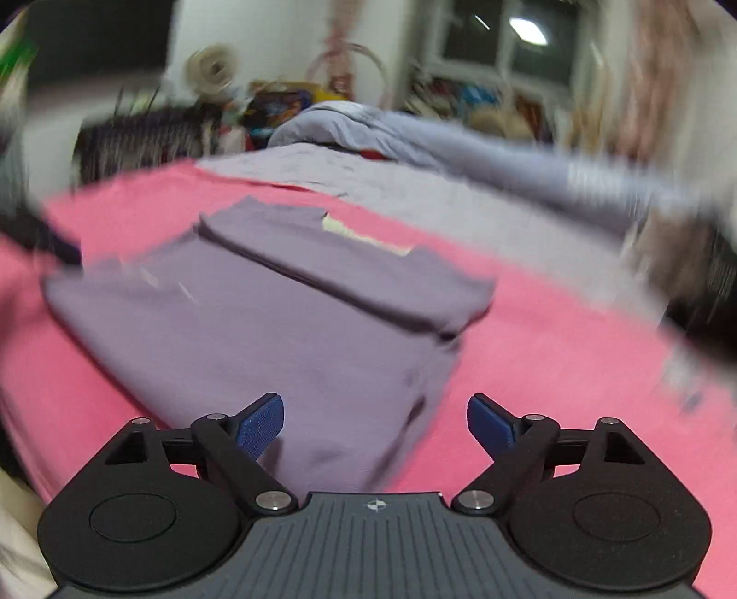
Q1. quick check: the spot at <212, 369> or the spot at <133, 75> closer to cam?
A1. the spot at <212, 369>

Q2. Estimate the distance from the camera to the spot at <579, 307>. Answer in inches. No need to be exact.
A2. 11 inches

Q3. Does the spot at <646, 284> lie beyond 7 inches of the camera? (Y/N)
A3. Y

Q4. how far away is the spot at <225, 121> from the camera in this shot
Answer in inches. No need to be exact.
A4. 62 inches

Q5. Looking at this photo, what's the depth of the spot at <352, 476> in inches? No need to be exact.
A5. 6 inches

